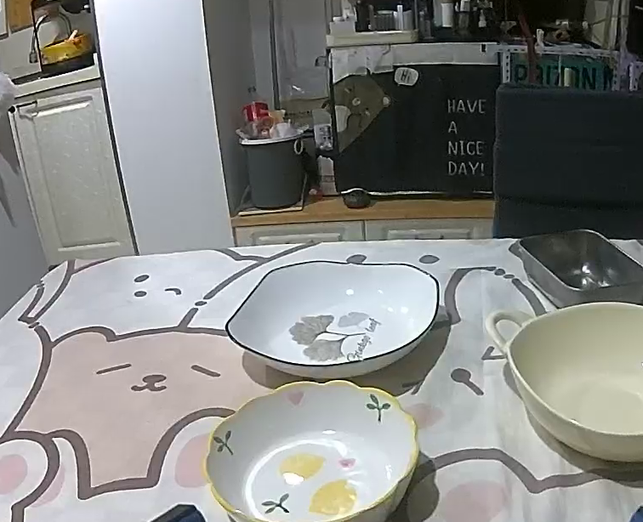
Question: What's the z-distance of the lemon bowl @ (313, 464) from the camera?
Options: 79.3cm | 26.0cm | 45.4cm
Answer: 45.4cm

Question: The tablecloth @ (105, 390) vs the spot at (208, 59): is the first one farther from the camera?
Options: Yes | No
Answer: No

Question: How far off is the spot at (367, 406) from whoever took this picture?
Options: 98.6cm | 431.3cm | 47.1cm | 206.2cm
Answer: 47.1cm

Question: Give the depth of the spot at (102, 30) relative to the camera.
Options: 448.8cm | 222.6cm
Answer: 222.6cm

